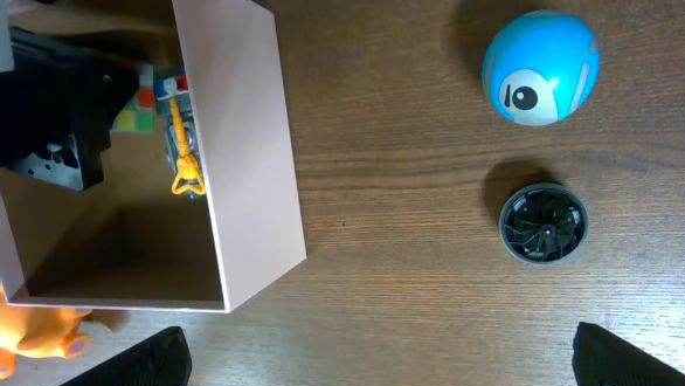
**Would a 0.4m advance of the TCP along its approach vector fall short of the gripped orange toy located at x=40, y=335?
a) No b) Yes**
a

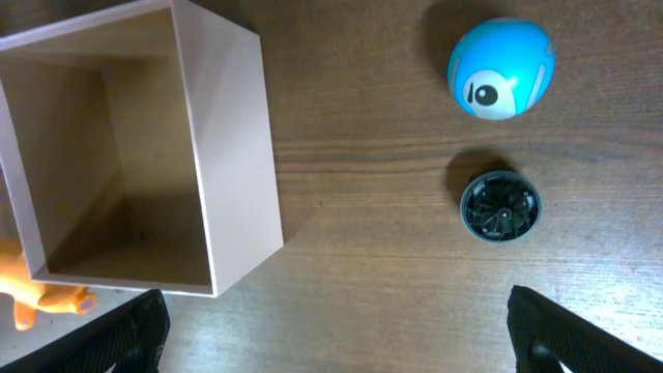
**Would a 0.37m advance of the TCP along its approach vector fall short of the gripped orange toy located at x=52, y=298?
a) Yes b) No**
b

